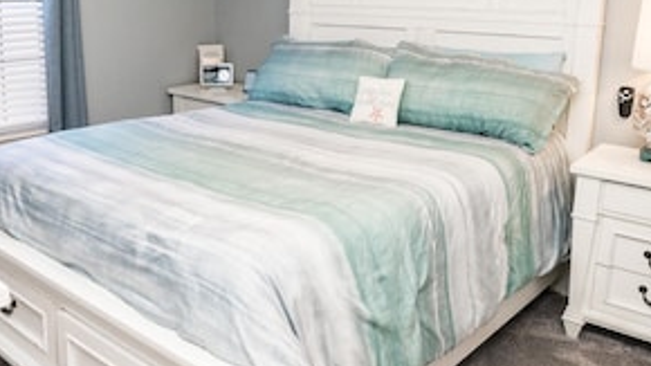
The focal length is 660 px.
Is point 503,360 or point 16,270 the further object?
point 503,360

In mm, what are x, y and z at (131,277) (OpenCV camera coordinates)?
(-554, 268, 1835)

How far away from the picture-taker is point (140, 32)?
406cm

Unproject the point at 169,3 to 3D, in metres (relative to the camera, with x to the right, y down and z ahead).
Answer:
(-1.04, -1.20, 4.19)

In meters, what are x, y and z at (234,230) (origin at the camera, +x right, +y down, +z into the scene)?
(-0.26, 0.13, 1.81)

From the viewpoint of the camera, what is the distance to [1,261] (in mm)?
2167

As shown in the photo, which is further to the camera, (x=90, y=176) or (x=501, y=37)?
(x=501, y=37)

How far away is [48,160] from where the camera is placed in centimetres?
232

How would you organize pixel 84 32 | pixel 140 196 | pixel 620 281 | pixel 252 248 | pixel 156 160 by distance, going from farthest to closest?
pixel 84 32, pixel 620 281, pixel 156 160, pixel 140 196, pixel 252 248

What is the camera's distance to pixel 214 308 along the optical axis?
1.66 meters

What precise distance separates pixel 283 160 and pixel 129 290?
830 millimetres

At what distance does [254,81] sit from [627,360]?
6.65 feet

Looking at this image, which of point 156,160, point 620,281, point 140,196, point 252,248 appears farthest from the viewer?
point 620,281

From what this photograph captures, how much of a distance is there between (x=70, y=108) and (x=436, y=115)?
207cm

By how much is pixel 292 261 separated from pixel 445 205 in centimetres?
71

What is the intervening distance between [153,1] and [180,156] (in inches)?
80.5

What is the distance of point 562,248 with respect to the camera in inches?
117

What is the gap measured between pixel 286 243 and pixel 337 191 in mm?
422

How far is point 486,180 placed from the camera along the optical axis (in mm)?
2468

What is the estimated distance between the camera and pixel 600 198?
280 cm

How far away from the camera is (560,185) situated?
9.72 ft

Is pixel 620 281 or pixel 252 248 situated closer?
pixel 252 248

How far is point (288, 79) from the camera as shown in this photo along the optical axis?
134 inches
